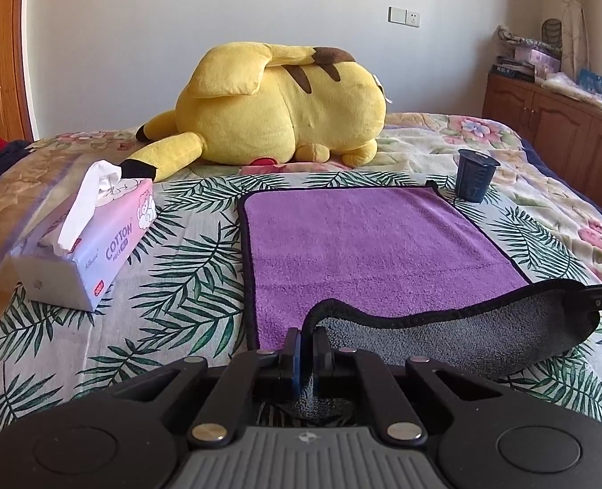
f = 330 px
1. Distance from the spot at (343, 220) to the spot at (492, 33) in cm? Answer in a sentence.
Measured point to point, the spot at (492, 33) and the spot at (343, 220) are 176.9 cm apart.
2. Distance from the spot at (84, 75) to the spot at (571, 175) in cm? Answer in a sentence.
Measured point to point, the spot at (571, 175) and the spot at (84, 75) are 218.9 cm apart.
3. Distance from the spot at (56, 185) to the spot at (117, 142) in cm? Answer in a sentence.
Measured point to point, the spot at (117, 142) and the spot at (56, 185) are 23.4 cm apart.
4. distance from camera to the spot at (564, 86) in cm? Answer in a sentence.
Along the camera's viewing axis, the spot at (564, 86) is 97.4 cm out.
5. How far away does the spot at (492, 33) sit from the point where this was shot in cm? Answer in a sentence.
Along the camera's viewing axis, the spot at (492, 33) is 129.4 cm out.
